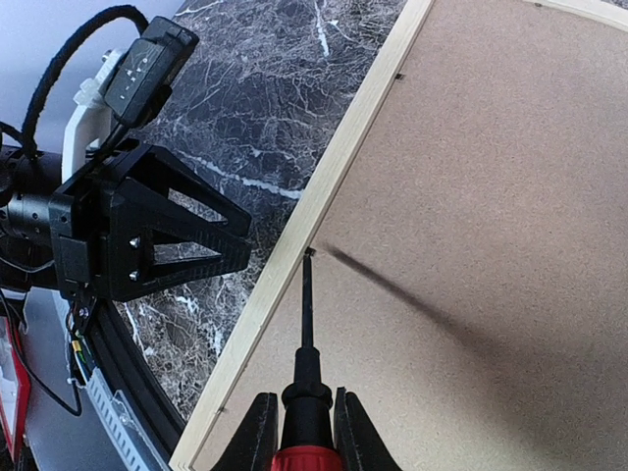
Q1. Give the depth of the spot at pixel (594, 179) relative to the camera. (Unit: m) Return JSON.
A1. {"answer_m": 0.124}

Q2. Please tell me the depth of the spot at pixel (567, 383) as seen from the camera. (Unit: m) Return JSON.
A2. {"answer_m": 0.113}

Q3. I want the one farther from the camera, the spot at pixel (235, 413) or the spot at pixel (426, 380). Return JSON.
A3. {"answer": "spot at pixel (235, 413)"}

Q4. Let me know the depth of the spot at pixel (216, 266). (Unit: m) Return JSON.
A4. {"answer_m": 0.180}

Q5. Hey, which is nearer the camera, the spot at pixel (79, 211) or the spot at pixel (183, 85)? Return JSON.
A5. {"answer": "spot at pixel (79, 211)"}

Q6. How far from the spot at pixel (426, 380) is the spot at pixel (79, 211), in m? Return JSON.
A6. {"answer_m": 0.184}

